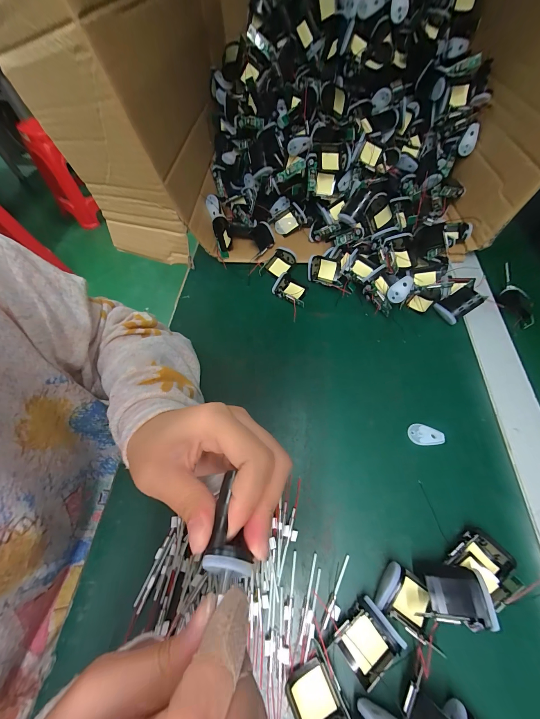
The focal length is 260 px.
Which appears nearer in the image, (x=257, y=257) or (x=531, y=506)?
(x=531, y=506)

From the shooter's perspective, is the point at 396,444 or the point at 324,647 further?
the point at 396,444

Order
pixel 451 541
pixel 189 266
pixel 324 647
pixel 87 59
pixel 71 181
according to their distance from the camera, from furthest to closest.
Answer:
1. pixel 71 181
2. pixel 189 266
3. pixel 87 59
4. pixel 451 541
5. pixel 324 647

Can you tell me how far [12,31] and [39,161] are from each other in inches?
73.99

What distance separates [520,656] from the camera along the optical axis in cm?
18.7

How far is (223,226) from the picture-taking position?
1.365 feet

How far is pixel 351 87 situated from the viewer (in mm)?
431

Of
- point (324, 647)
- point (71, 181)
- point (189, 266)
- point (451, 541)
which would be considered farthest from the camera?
point (71, 181)

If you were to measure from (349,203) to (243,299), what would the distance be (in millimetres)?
200

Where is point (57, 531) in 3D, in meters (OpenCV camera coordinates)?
(-0.173, 0.142, 0.208)

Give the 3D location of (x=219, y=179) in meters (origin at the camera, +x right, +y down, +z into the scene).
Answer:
(-0.086, -0.304, 0.464)

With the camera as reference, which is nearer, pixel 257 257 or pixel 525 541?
pixel 525 541

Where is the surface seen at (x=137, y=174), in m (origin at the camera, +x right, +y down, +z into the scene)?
(-0.163, -0.228, 0.337)

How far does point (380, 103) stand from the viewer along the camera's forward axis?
400mm

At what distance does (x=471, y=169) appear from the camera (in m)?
0.43

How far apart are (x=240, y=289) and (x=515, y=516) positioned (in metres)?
0.40

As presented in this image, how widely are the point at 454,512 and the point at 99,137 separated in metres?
0.55

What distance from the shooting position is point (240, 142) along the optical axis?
1.482 feet

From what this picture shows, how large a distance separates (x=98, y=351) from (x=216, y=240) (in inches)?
10.11

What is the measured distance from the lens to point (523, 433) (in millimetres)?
271

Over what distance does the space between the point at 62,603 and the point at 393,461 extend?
322 mm

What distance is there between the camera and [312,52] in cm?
43.4

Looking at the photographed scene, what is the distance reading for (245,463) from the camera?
0.399 ft
